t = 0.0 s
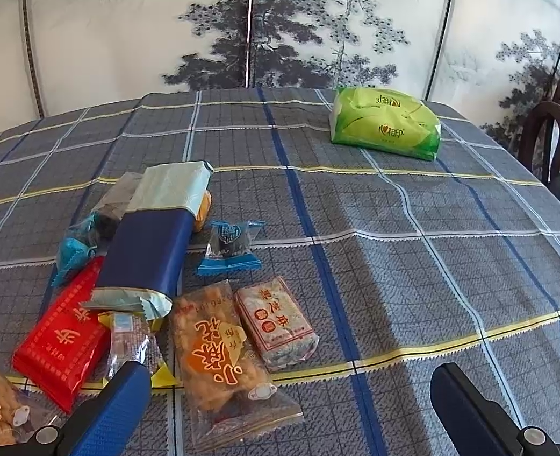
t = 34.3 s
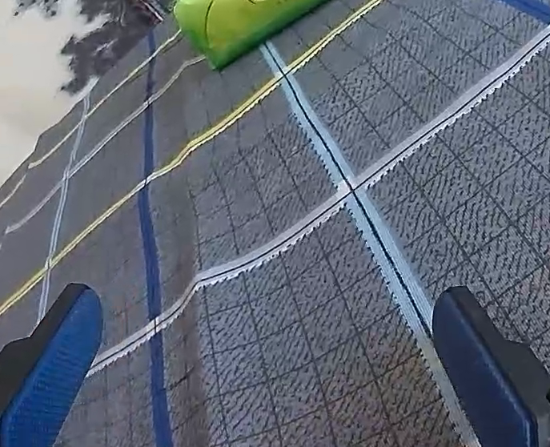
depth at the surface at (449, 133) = 16.3 cm
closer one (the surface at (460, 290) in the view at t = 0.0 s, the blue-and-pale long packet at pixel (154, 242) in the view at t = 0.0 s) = The blue-and-pale long packet at pixel (154, 242) in the view at t = 0.0 s
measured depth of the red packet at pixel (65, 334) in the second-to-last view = 16.6 cm
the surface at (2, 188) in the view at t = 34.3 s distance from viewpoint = 57.2 cm
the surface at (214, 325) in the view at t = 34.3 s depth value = 17.9 cm
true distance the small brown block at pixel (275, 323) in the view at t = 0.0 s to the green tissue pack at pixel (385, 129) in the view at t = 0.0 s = 29.0 cm
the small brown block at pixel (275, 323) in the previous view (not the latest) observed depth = 17.3 cm
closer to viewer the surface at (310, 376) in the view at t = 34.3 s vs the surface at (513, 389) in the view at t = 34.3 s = The surface at (513, 389) in the view at t = 34.3 s
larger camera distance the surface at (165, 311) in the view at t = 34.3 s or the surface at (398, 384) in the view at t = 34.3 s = The surface at (165, 311) in the view at t = 34.3 s
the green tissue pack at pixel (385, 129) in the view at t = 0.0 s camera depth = 37.0 cm
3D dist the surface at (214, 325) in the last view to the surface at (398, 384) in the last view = 7.6 cm
